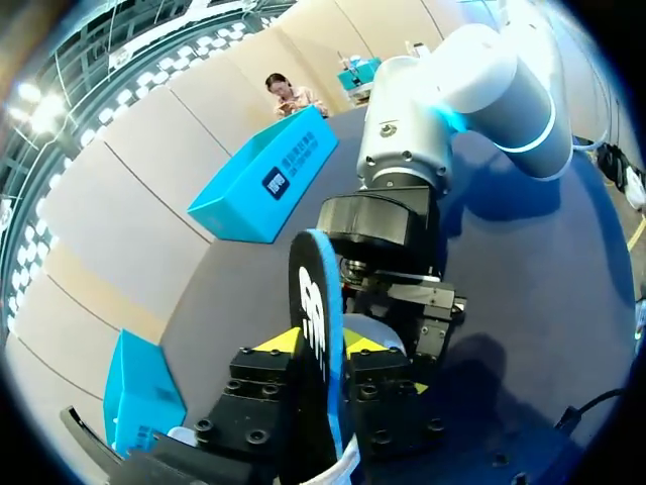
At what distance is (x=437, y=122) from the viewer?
0.150 m

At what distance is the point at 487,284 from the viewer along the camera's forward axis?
0.172m

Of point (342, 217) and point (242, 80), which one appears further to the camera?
point (242, 80)

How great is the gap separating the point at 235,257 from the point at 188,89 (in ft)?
6.720

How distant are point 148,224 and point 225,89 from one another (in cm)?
156.9

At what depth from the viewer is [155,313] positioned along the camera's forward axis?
51.73 inches

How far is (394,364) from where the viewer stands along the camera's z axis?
0.241ft

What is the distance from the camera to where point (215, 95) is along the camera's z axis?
1.560 m

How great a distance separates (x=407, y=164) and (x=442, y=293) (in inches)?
4.10

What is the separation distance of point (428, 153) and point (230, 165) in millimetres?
637

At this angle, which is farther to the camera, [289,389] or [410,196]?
[410,196]

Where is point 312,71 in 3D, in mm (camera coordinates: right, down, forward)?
(-107, -2065, 1875)

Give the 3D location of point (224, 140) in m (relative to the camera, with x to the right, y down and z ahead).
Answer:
(-0.954, -1.046, 1.759)

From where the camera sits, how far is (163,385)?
0.957 feet

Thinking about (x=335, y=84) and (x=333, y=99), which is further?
(x=333, y=99)

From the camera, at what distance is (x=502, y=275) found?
16.5 centimetres

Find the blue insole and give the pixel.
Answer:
[311,293]

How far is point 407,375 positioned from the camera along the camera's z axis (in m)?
0.070
